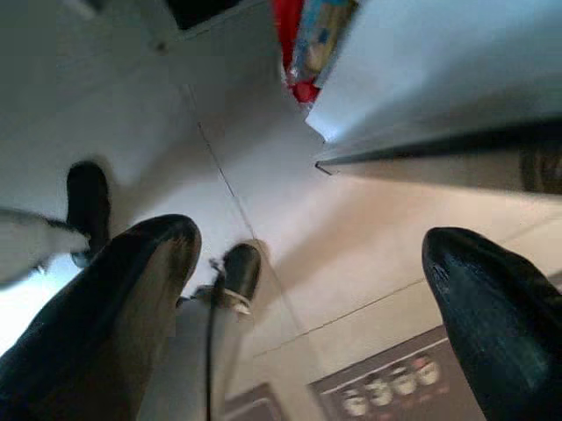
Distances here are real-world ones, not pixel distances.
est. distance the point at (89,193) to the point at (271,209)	12.7 in
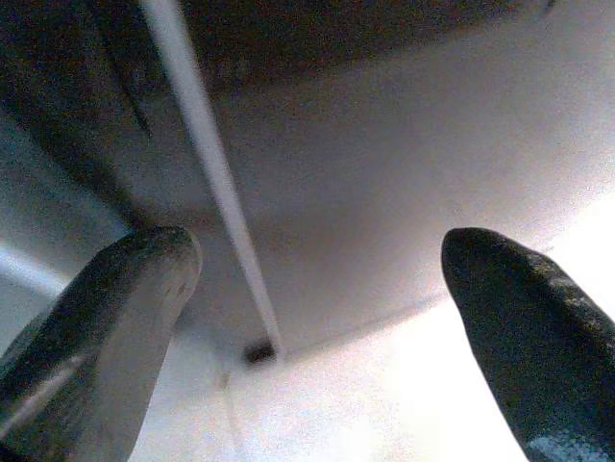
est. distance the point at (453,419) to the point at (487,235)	27.9 in
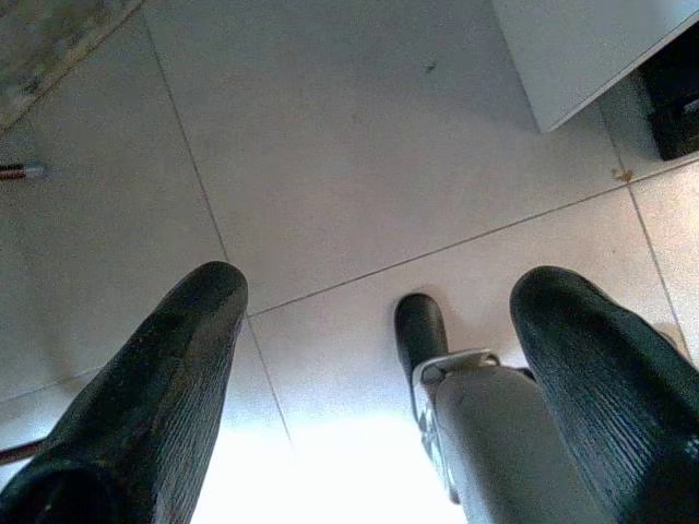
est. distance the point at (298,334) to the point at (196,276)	22.0 in
